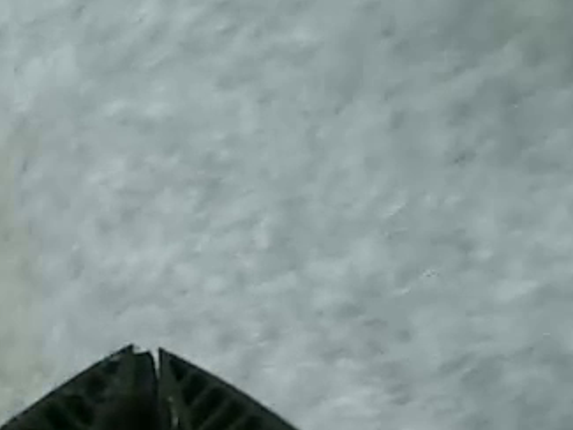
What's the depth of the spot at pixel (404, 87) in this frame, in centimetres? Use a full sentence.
Measured from the camera, the spot at pixel (404, 87) is 21.1 cm away.
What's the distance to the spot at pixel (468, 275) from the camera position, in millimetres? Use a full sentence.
The depth of the spot at pixel (468, 275) is 212 mm.
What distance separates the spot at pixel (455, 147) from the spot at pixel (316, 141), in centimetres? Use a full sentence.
The direct distance between the spot at pixel (455, 147) and the spot at pixel (316, 141) works out to 3.5 cm.
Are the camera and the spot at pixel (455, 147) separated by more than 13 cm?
Yep
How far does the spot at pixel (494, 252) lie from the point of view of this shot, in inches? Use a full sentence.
Along the camera's viewing axis, the spot at pixel (494, 252) is 8.3 in out.
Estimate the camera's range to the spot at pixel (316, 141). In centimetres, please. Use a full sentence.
The camera sees the spot at pixel (316, 141) at a depth of 21.4 cm.
